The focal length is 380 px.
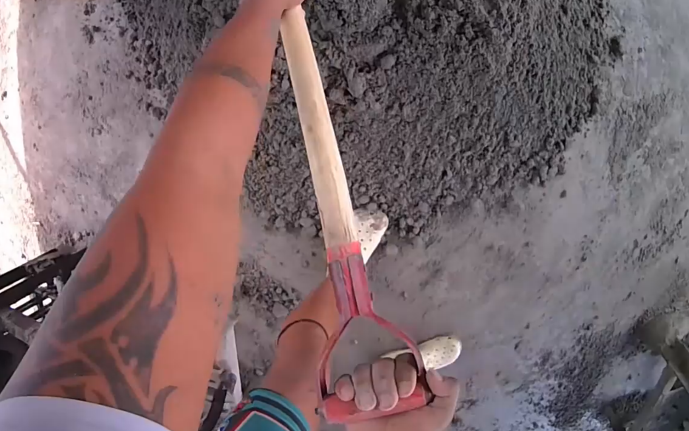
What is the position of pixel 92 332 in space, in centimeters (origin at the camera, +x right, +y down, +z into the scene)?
(-11.0, 5.6, 13.6)

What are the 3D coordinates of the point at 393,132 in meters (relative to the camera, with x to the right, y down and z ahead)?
(0.116, -0.188, 0.845)

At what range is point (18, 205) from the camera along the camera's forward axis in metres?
1.429

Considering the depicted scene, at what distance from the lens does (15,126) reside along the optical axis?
129.2 centimetres

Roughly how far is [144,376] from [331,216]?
0.859 feet

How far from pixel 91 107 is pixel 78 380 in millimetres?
1416

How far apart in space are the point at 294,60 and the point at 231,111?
0.645 feet

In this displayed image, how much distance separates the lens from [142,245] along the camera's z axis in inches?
6.85

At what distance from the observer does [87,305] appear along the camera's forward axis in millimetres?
145

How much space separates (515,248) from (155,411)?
1127 millimetres

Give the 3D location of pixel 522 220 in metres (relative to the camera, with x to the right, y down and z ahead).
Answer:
(0.538, 0.025, 1.044)

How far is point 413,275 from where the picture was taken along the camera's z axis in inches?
44.98

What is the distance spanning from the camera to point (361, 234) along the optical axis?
1051 mm

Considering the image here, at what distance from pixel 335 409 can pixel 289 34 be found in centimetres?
42.3

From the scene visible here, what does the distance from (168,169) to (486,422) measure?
63.81 inches

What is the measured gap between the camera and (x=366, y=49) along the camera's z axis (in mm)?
675

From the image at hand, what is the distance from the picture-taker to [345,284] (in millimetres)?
366

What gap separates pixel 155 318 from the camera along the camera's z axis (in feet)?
0.518
